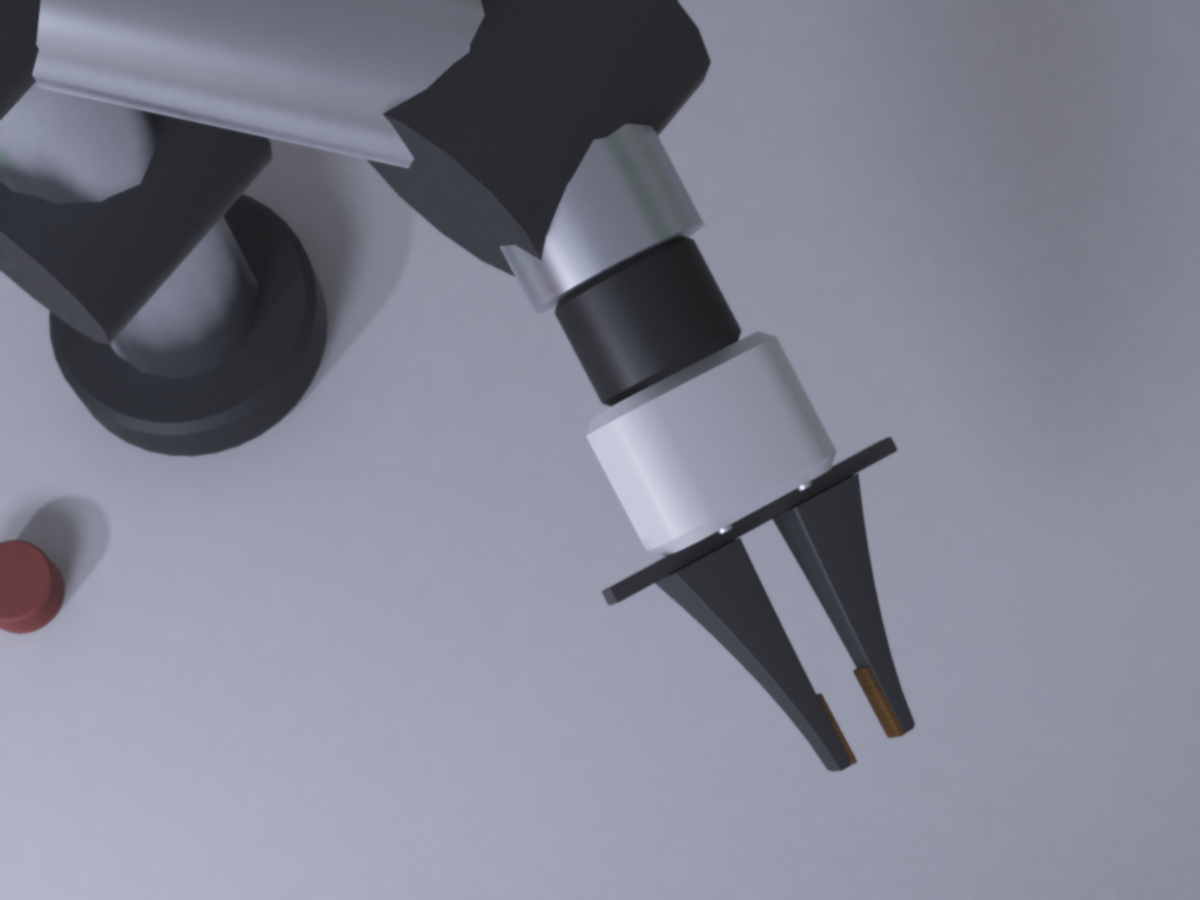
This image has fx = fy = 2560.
which is deeper pixel x=662, y=28 or pixel x=31, y=563 Answer: pixel x=31, y=563
which is deeper pixel x=714, y=265 or pixel x=757, y=640 Answer: pixel x=714, y=265
Estimate how far pixel x=662, y=28 lies from pixel x=31, y=563 in the physical scene. Measure in inches. Answer: 15 inches
What distance separates pixel x=67, y=315 from pixel x=921, y=738? Measure in inches. Answer: 15 inches
Estimate depth: pixel x=921, y=738. Measure in inches. Answer: 41 inches
